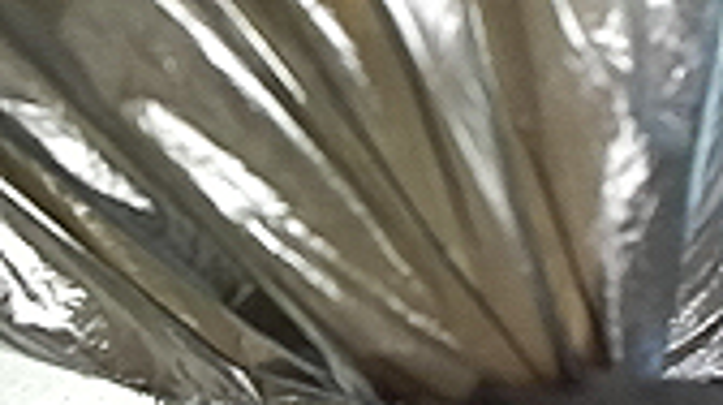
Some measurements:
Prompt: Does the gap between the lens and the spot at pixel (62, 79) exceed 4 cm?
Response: Yes

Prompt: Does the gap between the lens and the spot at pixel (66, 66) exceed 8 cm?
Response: Yes

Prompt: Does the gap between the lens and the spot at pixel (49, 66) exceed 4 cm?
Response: Yes

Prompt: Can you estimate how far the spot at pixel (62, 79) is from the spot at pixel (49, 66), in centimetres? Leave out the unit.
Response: 0.4

